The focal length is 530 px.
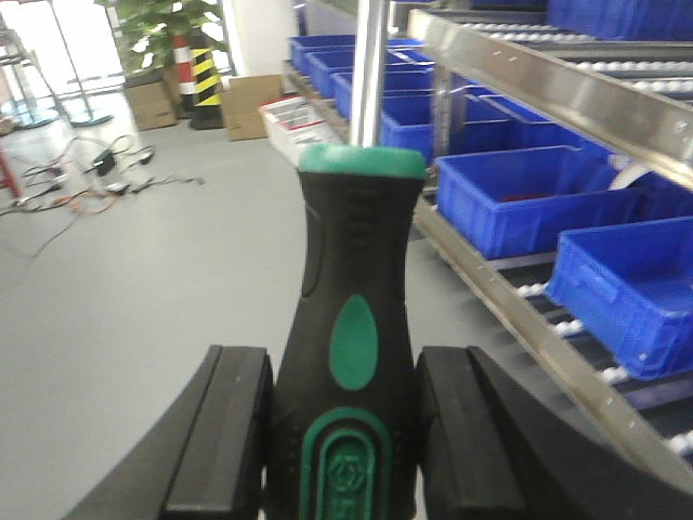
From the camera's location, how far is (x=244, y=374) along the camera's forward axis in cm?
10.4

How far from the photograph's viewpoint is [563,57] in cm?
109.8

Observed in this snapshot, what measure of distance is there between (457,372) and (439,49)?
133.7cm

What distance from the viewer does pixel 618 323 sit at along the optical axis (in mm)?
1076

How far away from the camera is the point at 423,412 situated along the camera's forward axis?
0.338 feet

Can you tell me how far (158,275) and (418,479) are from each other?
2134 millimetres

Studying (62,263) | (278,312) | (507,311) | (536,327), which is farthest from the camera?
(62,263)

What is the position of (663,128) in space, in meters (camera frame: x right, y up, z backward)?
(0.431, 0.156, -0.733)

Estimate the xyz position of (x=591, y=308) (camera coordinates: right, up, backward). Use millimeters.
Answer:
(521, -137, -1142)

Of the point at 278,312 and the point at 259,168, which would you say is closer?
the point at 278,312

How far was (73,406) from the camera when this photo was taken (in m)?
1.583

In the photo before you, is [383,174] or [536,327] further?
[536,327]

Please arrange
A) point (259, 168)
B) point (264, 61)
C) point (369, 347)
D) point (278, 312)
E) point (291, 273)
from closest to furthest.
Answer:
point (369, 347)
point (278, 312)
point (291, 273)
point (259, 168)
point (264, 61)

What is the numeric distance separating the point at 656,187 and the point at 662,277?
248 millimetres

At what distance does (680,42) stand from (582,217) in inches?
17.89

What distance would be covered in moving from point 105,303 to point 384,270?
82.41 inches

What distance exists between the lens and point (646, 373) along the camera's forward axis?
1039 millimetres

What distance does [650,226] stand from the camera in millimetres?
1290

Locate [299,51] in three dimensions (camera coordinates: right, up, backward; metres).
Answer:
(-0.252, 1.060, -2.971)

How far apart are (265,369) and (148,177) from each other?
3028 millimetres

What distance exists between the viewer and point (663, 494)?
0.069m

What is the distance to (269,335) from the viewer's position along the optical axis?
1.767 m

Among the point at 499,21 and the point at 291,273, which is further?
the point at 291,273
